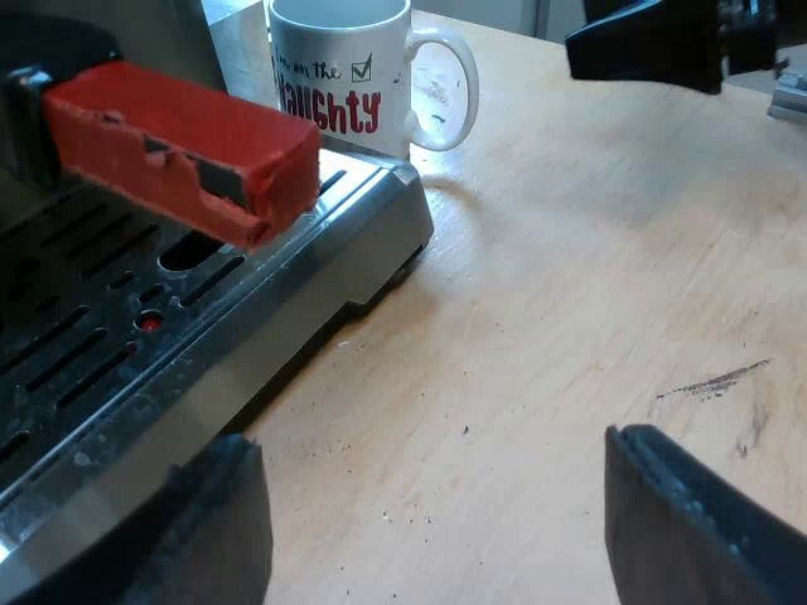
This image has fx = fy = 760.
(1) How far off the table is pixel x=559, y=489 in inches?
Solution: Approximately 0.0 inches.
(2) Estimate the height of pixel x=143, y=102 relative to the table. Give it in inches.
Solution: Approximately 7.7 inches.
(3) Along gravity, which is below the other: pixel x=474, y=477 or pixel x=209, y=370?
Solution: Pixel x=474, y=477.
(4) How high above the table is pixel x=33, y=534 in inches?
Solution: Approximately 2.0 inches.
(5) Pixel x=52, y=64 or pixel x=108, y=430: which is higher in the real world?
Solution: Pixel x=52, y=64.
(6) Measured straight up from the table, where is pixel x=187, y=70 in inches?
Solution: Approximately 3.3 inches.
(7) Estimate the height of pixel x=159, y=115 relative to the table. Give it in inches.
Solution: Approximately 7.7 inches.
